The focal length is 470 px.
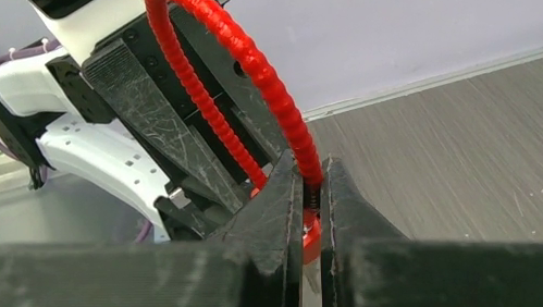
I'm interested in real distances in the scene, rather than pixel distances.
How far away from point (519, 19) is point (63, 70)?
2.411 feet

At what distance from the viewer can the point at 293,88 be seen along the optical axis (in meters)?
0.782

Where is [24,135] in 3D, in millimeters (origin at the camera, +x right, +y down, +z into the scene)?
(-265, -21, 537)

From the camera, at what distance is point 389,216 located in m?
0.560

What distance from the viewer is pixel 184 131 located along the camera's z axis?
20.9 centimetres

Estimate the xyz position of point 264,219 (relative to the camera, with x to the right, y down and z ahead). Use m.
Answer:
(-0.001, 0.013, 0.094)

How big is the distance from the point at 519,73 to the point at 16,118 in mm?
694

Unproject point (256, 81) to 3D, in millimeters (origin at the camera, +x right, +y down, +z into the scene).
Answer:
(-3, -16, 104)

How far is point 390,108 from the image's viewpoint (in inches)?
27.77

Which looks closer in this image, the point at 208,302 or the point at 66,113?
the point at 208,302

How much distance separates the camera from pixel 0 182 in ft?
2.469

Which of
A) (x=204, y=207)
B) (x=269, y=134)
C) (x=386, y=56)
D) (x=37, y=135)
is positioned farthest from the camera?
(x=386, y=56)

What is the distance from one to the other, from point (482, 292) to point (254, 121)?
18.0 cm

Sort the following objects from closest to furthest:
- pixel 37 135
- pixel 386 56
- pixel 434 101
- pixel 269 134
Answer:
1. pixel 269 134
2. pixel 37 135
3. pixel 434 101
4. pixel 386 56

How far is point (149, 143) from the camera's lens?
21.2 centimetres

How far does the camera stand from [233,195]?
0.202 metres

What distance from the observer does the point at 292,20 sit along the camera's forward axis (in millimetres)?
700

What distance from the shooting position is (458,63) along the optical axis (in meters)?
0.808

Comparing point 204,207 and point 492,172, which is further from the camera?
point 492,172

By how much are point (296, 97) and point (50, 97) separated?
42.2cm

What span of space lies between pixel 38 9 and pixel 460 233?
0.470 meters

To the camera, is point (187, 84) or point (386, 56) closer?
point (187, 84)

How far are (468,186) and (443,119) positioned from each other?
0.132 metres
